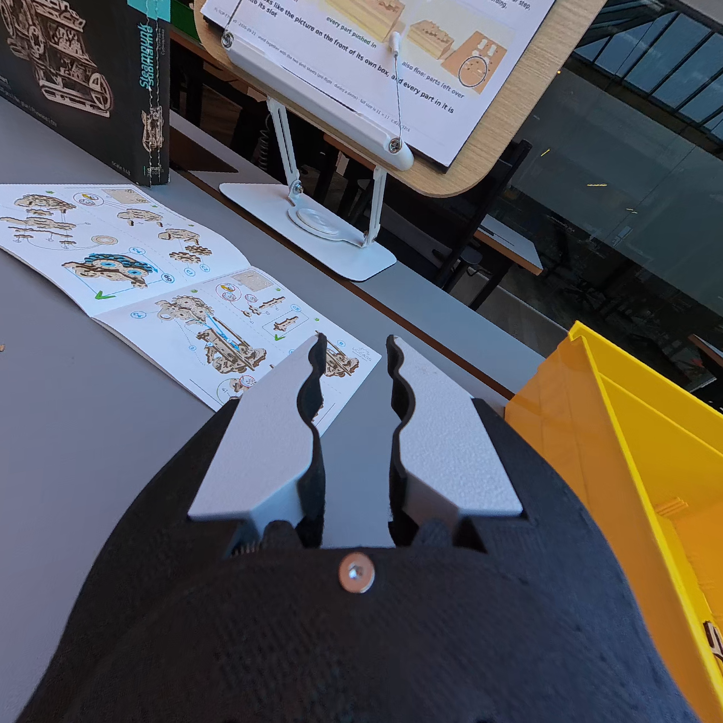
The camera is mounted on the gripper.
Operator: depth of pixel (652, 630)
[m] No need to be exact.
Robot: 0.09 meters
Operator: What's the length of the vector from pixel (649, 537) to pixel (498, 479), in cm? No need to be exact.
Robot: 8 centimeters
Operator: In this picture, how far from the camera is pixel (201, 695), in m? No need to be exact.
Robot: 0.04 meters
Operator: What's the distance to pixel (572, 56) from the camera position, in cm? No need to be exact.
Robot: 310 centimeters
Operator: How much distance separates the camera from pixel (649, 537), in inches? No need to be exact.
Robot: 4 inches
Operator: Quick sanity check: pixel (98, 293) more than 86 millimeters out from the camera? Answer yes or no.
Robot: Yes
